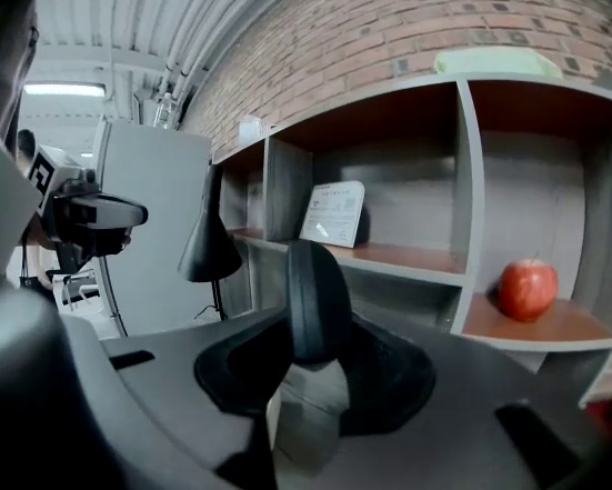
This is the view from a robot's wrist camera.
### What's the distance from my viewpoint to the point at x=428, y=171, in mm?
~222mm

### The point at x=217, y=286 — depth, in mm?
~464mm

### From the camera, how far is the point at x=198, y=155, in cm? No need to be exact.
~68cm

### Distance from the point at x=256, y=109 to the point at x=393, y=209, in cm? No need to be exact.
~66cm

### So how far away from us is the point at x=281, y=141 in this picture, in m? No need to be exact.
~0.30m

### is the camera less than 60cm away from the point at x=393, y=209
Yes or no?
yes

